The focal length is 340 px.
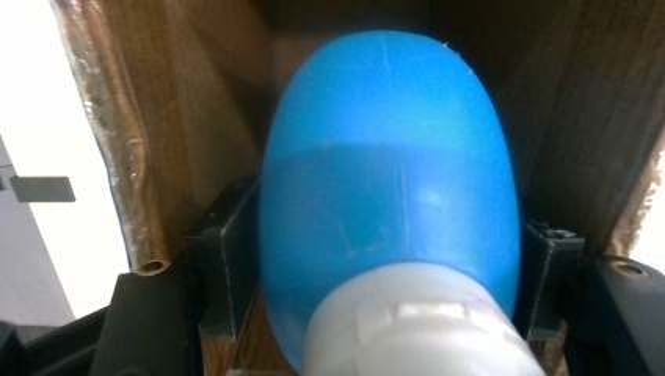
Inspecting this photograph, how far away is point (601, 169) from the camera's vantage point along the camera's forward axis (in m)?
0.073

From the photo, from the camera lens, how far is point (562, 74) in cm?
8.6

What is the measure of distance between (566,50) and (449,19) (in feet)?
0.362

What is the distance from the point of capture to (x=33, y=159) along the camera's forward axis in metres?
0.252

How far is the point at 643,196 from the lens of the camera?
6.4cm

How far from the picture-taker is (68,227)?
0.906 ft

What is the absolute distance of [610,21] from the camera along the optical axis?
0.070 meters

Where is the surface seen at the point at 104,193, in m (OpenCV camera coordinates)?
(-0.177, 0.004, 0.262)

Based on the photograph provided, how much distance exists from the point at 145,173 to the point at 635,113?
0.094 m

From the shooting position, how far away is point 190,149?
82 millimetres

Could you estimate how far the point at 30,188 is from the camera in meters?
0.262

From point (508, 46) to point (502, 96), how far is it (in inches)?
1.11

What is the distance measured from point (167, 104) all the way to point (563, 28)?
98 millimetres

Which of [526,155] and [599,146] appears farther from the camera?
[526,155]

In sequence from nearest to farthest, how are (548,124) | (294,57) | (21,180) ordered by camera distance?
(548,124), (294,57), (21,180)

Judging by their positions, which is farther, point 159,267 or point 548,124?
point 548,124

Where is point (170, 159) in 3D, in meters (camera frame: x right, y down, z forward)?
(-0.037, -0.007, 0.077)

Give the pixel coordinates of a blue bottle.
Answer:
(388, 180)
